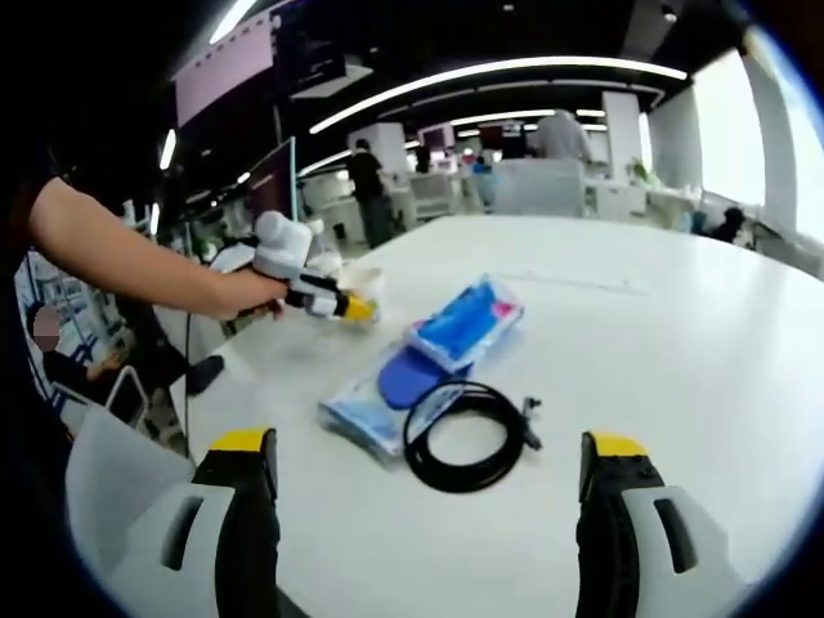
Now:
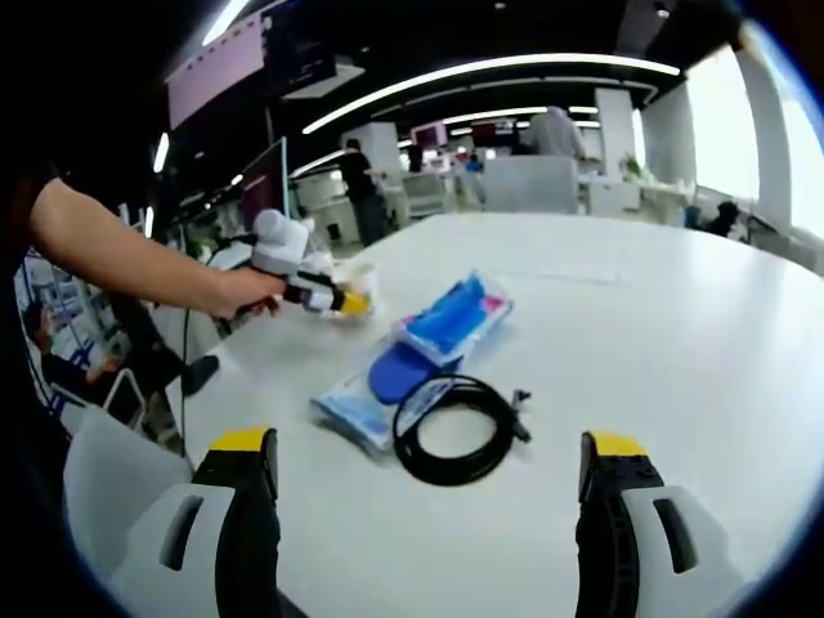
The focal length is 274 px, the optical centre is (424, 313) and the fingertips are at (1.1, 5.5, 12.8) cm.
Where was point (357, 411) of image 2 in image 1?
[366, 416]
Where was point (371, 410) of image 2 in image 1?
[381, 415]
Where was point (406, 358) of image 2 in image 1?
[416, 363]
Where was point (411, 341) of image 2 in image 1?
[421, 346]
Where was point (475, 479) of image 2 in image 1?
[485, 486]
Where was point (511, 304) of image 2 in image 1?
[522, 310]
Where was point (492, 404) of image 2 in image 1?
[503, 412]
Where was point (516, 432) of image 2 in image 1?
[527, 440]
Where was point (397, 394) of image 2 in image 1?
[407, 400]
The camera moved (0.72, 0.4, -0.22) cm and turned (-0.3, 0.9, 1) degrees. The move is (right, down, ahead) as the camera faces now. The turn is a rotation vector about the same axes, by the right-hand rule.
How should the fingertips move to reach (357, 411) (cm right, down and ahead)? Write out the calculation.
Same point in image 1: (366, 416)
Lens distortion: small
With the camera's turn undone = (366, 416) rotated by (0.3, -0.9, -1) degrees = (363, 416)
Parallax in x = 363 - 357 = 6 px, too small to triangulate
Estimated depth ≈ 25.4 cm
Right of the camera ≈ -6.7 cm
Down from the camera ≈ 9.8 cm
Offset = (right, down, depth) - fingertips = (-6.7, 9.8, 25.4) - (1.1, 5.5, 12.8) = (-7.8, 4.3, 12.6) cm
Between the fingers? no
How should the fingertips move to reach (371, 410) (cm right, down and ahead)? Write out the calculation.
Same point in image 1: (381, 415)
Lens distortion: small
With the camera's turn undone = (381, 415) rotated by (0.3, -0.9, -1) degrees = (378, 414)
Parallax in x = 378 - 371 = 7 px, too small to triangulate
Estimated depth ≈ 26.0 cm
Right of the camera ≈ -5.3 cm
Down from the camera ≈ 9.8 cm
Offset = (right, down, depth) - fingertips = (-5.3, 9.8, 26.0) - (1.1, 5.5, 12.8) = (-6.4, 4.3, 13.2) cm
Between the fingers? no
